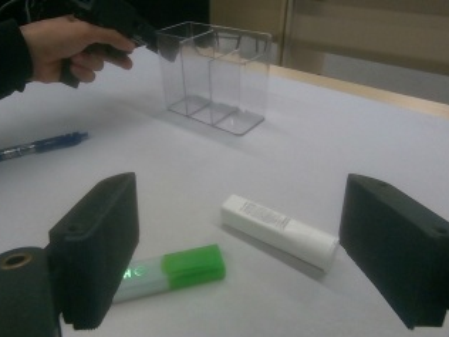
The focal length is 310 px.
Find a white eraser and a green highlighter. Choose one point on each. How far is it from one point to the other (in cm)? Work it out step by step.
White eraser: pixel (294, 238), depth ≈ 21.4 cm
Green highlighter: pixel (192, 266), depth ≈ 20.7 cm
Offset in the image plane ≈ 7.3 cm
Depth offset = 21.4 - 20.7 = 0.7 cm
Straight-line distance = sqrt(offset in the image plane^2 + depth offset^2) = sqrt(7.3^2 + 0.7^2) = 7.3 cm
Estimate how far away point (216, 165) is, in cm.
32.0
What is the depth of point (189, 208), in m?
0.27
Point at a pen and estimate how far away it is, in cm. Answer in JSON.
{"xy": [68, 140], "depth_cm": 35.6}
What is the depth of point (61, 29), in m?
0.33
